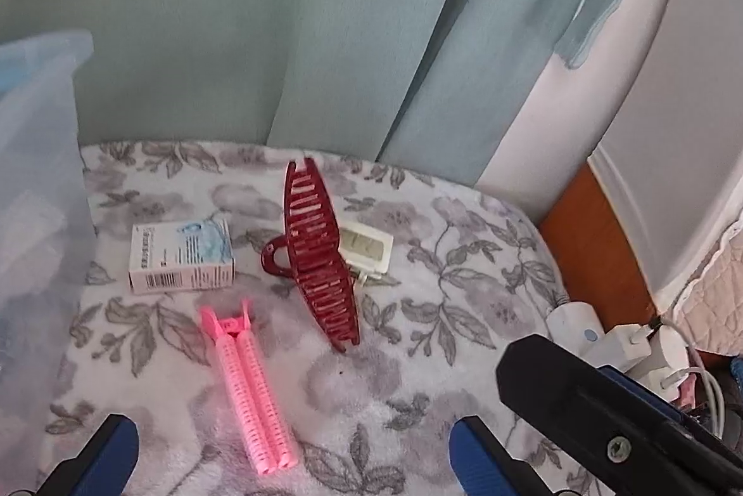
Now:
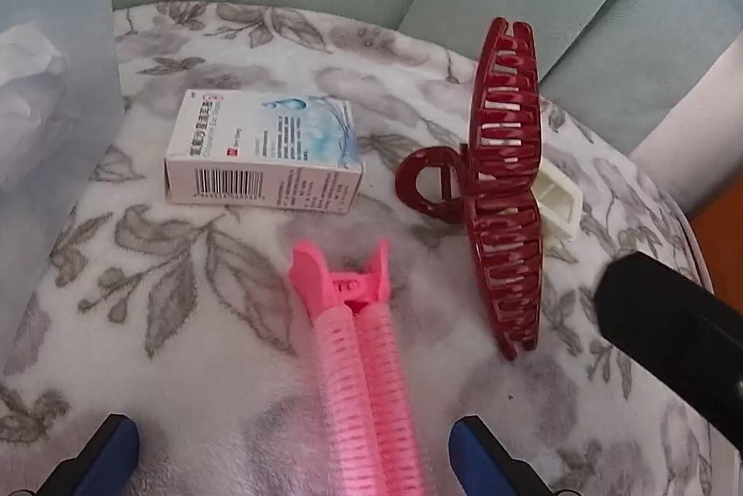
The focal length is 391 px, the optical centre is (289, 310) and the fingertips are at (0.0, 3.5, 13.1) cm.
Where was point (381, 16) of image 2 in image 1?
[254, 134]
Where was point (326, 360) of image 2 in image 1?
[222, 363]
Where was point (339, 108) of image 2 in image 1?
[220, 225]
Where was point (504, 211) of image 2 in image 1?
[317, 268]
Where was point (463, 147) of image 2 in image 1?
[287, 237]
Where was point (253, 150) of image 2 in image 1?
[174, 261]
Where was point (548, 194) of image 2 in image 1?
[370, 244]
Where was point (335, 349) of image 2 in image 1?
[225, 356]
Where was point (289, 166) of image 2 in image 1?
[193, 267]
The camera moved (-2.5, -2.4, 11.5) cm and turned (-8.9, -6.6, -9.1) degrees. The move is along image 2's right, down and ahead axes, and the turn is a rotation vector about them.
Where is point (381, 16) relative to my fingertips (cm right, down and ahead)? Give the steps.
Match in image 1: (254, 134)
Lens distortion: too large to triangulate
Depth by eye ~ 19.7 cm
Right of the camera ~ 6.0 cm
Down from the camera ~ -19.2 cm
From the fingertips = (right, down, depth) - fingertips = (6.0, -19.2, 19.7) - (0.0, 3.5, 13.1) = (6.0, -22.7, 6.6) cm
Between the fingers? no
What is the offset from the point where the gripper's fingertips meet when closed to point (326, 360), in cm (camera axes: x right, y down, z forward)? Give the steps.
Match in image 1: (222, 363)
Lens distortion: small
With the camera's turn undone = (222, 363) rotated by (8.9, 6.6, 9.1) degrees = (265, 294)
Parallax in y = 294 - 360 = -66 px
Pixels from centre = 294 - 310 = -16 px
Depth = (focal length * move down - pixels from centre * move ahead) / parallax = (391 * (-2.4) - (-16) * 11.5) / (-66) = (-938.4 - (-184)) / (-66) = -754.4 / (-66) = 11.4 cm
Right of the camera = (x - centre x) * depth / focal length = (326 - 289) * 11.4 / 391 = 1.1 cm
Down from the camera = (y - centre y) * depth / focal length = (360 - 310) * 11.4 / 391 = 1.5 cm
From the fingertips = (right, down, depth) - fingertips = (1.1, 1.5, 11.4) - (0.0, 3.5, 13.1) = (1.1, -2.0, -1.7) cm
Between the fingers? no
